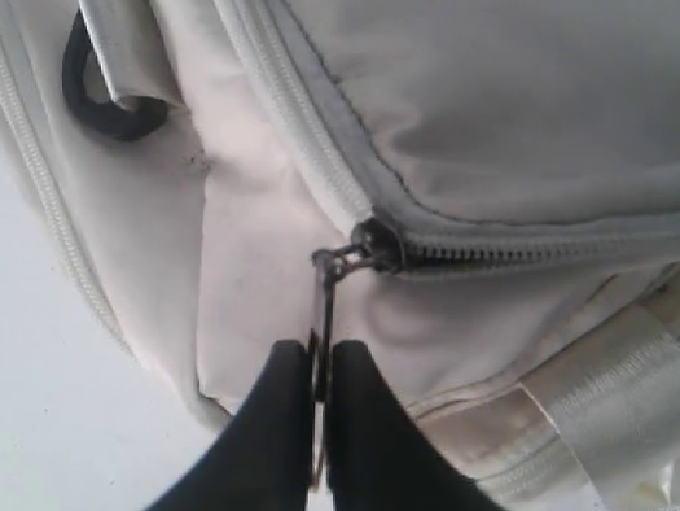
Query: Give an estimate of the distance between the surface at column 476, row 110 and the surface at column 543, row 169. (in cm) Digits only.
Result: 2.4
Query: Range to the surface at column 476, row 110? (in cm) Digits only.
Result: 17.4
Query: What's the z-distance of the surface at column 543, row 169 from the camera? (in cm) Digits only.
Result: 16.7
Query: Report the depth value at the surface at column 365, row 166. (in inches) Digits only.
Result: 6.1
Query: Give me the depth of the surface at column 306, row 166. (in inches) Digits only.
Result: 6.2
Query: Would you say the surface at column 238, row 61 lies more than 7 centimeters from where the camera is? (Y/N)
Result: Y
